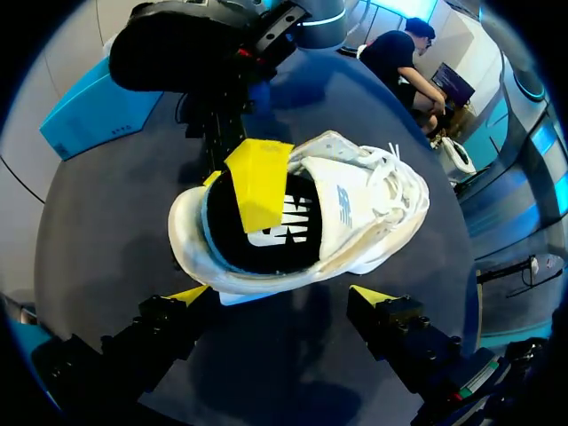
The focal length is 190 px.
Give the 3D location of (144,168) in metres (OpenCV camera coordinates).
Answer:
(-0.206, -0.073, 0.217)

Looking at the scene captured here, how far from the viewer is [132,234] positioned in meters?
0.180

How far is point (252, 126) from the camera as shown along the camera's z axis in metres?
0.267

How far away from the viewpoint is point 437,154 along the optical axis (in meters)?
0.325

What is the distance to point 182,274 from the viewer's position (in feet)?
0.569

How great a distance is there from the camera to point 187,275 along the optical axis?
174 mm

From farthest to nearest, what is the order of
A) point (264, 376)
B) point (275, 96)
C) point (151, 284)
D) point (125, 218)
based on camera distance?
point (275, 96) > point (125, 218) > point (151, 284) > point (264, 376)

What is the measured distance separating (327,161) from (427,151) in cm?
38.7

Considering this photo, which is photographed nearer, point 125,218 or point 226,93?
point 226,93

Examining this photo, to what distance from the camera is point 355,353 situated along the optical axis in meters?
0.159

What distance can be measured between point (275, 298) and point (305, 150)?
0.465 feet

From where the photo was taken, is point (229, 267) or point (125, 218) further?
point (125, 218)

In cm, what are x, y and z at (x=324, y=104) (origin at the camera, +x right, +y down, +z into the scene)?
(8.4, -22.5, 31.9)

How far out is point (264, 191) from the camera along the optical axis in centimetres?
7.6

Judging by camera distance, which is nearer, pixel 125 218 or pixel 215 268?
pixel 215 268

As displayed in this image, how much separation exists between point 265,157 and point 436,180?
39.0 cm

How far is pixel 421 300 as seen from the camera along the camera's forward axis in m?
0.190

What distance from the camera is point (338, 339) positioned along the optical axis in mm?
166

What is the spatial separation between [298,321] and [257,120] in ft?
0.950

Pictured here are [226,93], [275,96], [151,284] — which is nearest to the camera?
[226,93]

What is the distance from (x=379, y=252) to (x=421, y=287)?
0.137 meters

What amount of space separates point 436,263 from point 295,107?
358 mm

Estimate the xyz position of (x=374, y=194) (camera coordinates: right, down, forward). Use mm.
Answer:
(68, -16, 125)
